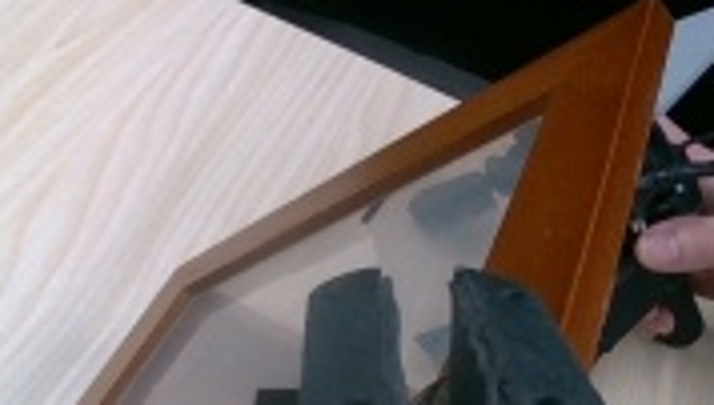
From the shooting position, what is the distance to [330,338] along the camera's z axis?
9.3 cm

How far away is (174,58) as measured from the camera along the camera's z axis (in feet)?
1.640

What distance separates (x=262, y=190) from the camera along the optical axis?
0.446 metres

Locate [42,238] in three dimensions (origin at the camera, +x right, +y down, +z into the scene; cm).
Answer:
(-14.1, 1.6, 38.6)

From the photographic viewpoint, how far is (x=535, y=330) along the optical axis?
0.092m

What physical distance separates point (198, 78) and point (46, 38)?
0.279ft

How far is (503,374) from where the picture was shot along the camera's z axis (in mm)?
83

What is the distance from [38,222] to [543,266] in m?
0.300

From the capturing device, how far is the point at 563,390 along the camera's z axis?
0.261 ft

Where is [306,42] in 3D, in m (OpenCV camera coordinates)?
(-0.031, -0.097, 0.546)

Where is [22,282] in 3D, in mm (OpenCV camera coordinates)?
(-143, 34, 367)

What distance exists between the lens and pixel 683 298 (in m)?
0.422

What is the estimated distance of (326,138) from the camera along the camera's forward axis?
487 mm

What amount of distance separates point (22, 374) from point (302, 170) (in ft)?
0.608

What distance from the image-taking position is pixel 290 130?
1.590 ft
